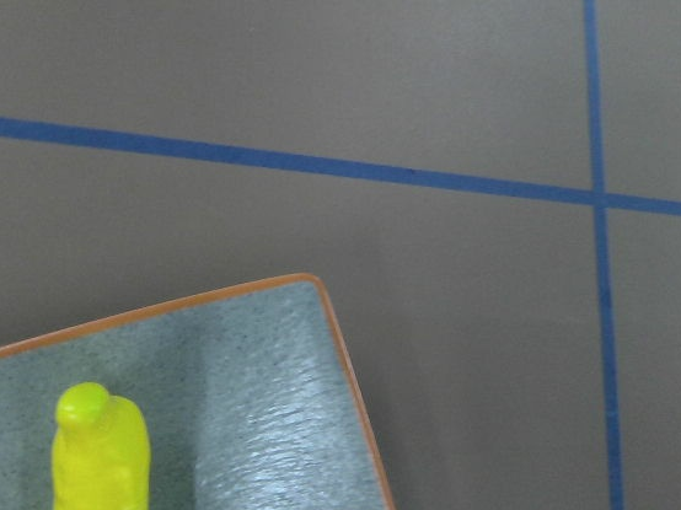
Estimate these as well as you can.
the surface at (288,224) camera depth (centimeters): 32
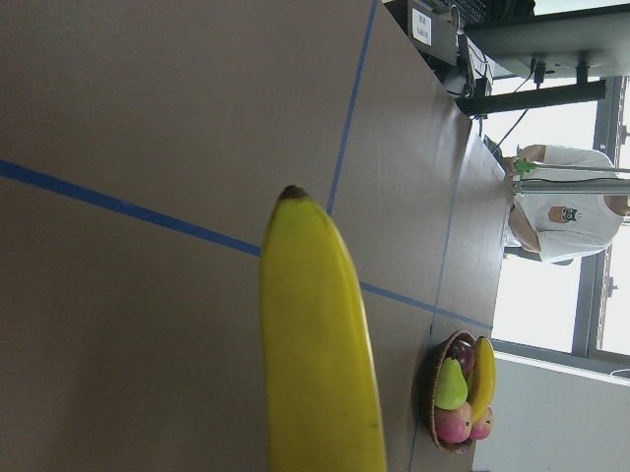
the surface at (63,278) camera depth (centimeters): 34
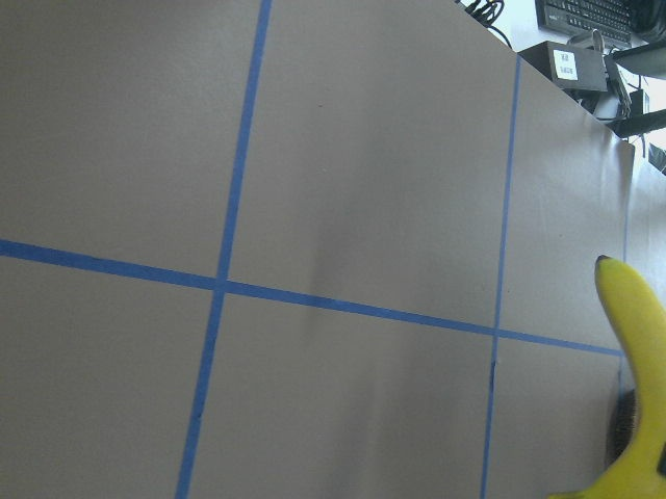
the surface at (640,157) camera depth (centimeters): 97
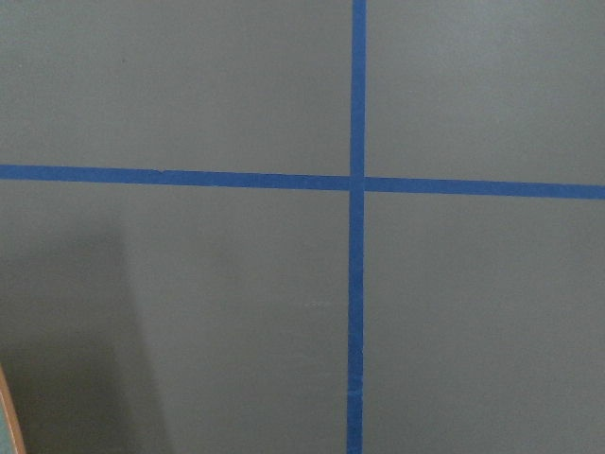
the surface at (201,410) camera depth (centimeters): 28
